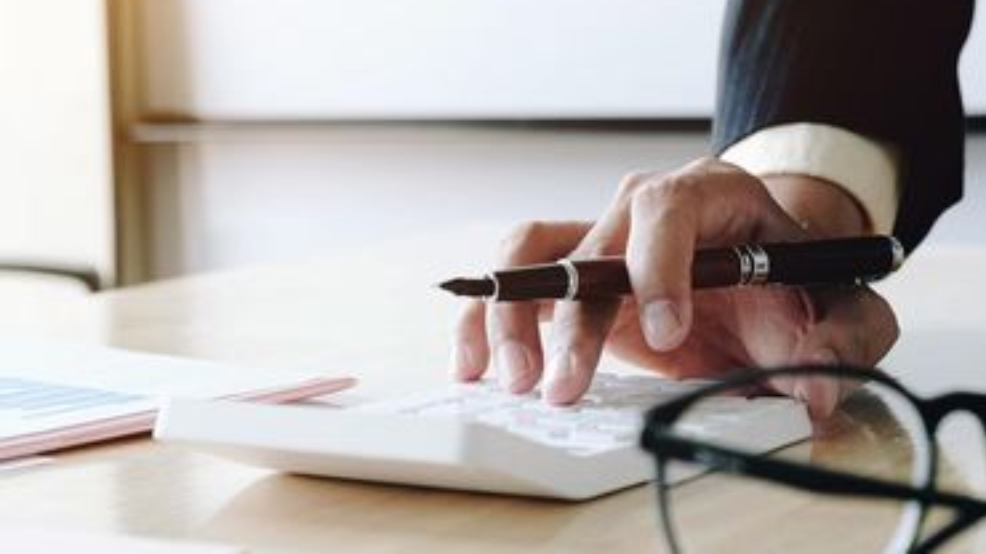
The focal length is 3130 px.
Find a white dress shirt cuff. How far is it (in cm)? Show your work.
Pixel: (827, 163)
Endpoints: (744, 137), (896, 187)
Apparent span = sqrt((896 - 744)^2 + (187 - 137)^2) = 160 px
True span: about 5.7 cm
Depth = focal length * true span / apparent span = 3130 * 5.7 / 160 = 111.5 cm
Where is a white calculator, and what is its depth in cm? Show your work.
Pixel: (475, 438)
Endpoints: (161, 438), (806, 432)
Apparent span = sqrt((806 - 161)^2 + (438 - 432)^2) = 645 px
True span: about 17.4 cm
Depth = focal length * true span / apparent span = 3130 * 17.4 / 645 = 84.4 cm
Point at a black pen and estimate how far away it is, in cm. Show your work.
Pixel: (704, 270)
Endpoints: (438, 286), (902, 254)
Apparent span = sqrt((902 - 438)^2 + (286 - 254)^2) = 465 px
True span: about 14.3 cm
Depth = focal length * true span / apparent span = 3130 * 14.3 / 465 = 96.3 cm
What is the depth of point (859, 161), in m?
1.117
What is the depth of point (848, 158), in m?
1.114
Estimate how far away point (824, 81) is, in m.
1.131
